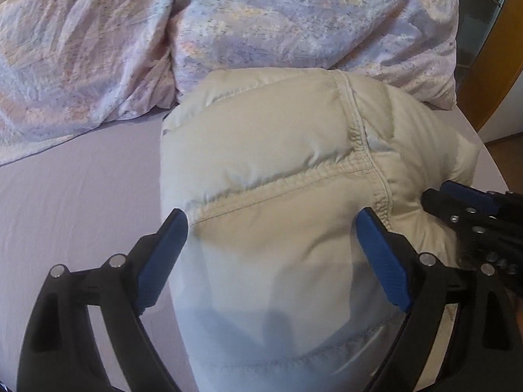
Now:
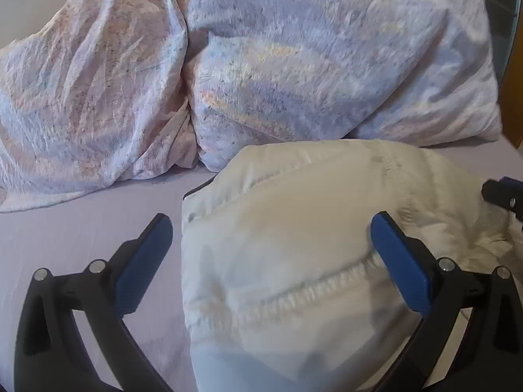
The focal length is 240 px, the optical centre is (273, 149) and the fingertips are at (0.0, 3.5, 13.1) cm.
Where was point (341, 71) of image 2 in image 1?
[302, 32]
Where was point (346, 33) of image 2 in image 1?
[310, 1]
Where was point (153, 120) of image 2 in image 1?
[139, 67]
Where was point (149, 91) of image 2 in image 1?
[137, 42]
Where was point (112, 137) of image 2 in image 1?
[102, 82]
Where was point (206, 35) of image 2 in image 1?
out of view
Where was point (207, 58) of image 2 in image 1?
[188, 15]
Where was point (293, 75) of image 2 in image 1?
[261, 33]
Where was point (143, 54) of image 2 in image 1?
[133, 11]
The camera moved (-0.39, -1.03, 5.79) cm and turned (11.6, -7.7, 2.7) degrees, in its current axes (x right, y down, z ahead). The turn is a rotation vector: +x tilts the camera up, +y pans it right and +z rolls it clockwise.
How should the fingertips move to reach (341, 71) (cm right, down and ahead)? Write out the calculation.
Match in image 1: (302, 32)
Lens distortion: too large to triangulate
Depth by eye ≈ 26.5 cm
Right of the camera ≈ 8.2 cm
Down from the camera ≈ -9.2 cm
From the fingertips = (right, down, depth) - fingertips = (8.2, -9.2, 26.5) - (0.0, 3.5, 13.1) = (8.2, -12.7, 13.4) cm
Between the fingers? no
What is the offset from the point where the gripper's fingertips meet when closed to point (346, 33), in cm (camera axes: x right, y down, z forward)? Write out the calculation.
Match in image 1: (310, 1)
Lens distortion: too large to triangulate
Depth by eye ≈ 24.0 cm
Right of the camera ≈ 8.4 cm
Down from the camera ≈ -13.2 cm
From the fingertips = (right, down, depth) - fingertips = (8.4, -13.2, 24.0) - (0.0, 3.5, 13.1) = (8.4, -16.7, 10.9) cm
Between the fingers? no
